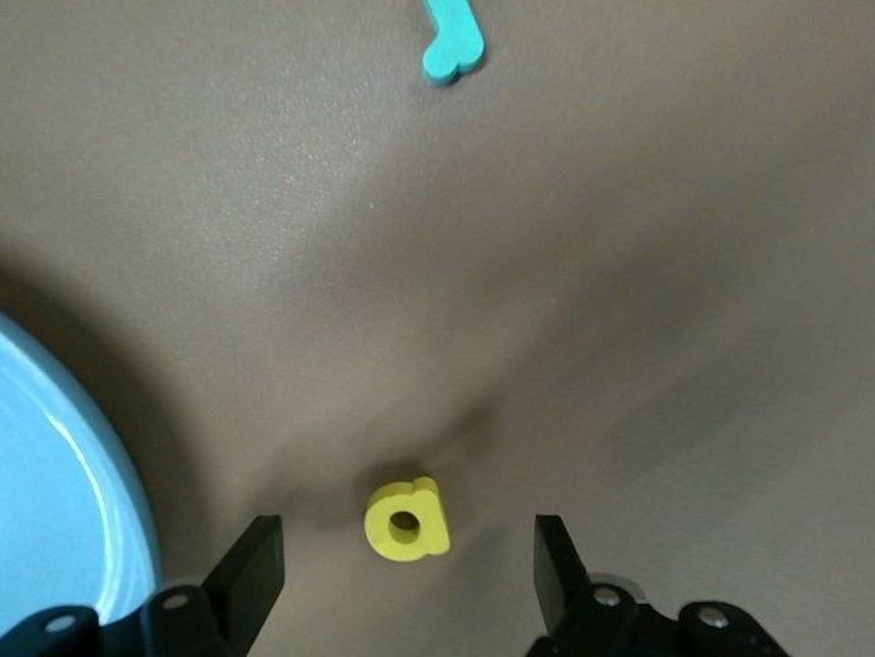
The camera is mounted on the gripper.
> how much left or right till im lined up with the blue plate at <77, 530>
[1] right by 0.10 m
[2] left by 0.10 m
[2] left by 0.10 m
